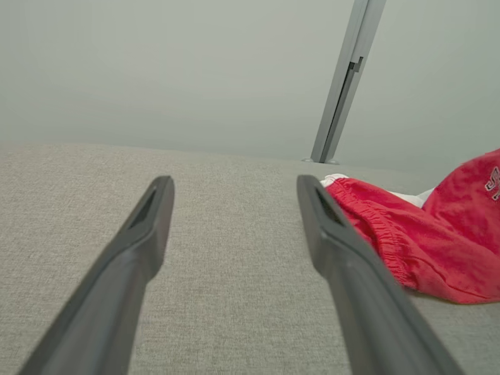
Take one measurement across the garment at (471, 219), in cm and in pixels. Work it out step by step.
True size ≈ 13.8 cm
Edge pixels: (457, 168), (495, 300)
Apparent size = √((495 − 457)² + (300 − 168)²) = 137 px
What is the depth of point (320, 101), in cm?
72.3
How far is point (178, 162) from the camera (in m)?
0.418
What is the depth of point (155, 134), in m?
0.711
